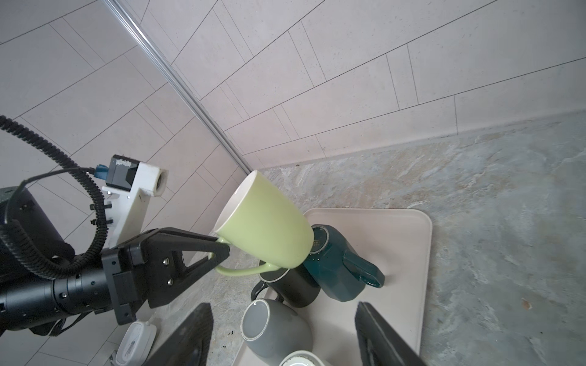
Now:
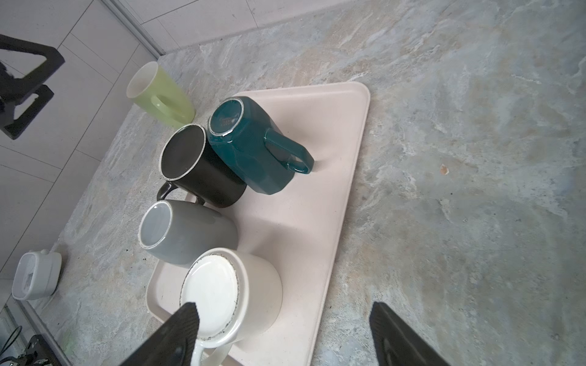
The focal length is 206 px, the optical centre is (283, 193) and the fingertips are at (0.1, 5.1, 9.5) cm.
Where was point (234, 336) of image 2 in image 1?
out of view
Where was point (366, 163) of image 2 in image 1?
[436, 285]
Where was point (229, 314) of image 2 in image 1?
out of view
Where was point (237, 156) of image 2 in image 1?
[320, 270]
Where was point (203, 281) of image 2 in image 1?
out of view
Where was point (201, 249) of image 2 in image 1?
[284, 346]
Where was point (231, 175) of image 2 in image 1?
[309, 280]
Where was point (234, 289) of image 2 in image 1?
out of view
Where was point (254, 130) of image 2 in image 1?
[335, 251]
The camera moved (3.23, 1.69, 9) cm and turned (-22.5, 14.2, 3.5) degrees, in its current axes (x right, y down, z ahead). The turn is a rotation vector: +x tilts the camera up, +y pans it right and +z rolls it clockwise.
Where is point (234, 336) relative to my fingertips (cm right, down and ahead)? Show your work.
Match in image 1: out of view, so can't triangulate
Depth by eye ≈ 18.3 cm
Right of the camera ≈ -4.4 cm
Down from the camera ≈ 11.8 cm
Offset = (right, down, depth) - fingertips = (-4.4, 11.8, 18.3) - (0.1, 5.1, 9.5) = (-4.5, 6.7, 8.8) cm
Between the fingers? no
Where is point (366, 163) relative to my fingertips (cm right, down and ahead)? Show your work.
Match in image 1: (436, 285)
Lens distortion: small, but non-square pixels can throw off triangulation
Depth by eye ≈ 27.0 cm
Right of the camera ≈ 10.8 cm
Down from the camera ≈ -3.7 cm
Offset = (right, down, depth) - fingertips = (10.8, -3.7, 27.0) - (0.1, 5.1, 9.5) = (10.7, -8.8, 17.5) cm
Between the fingers? no
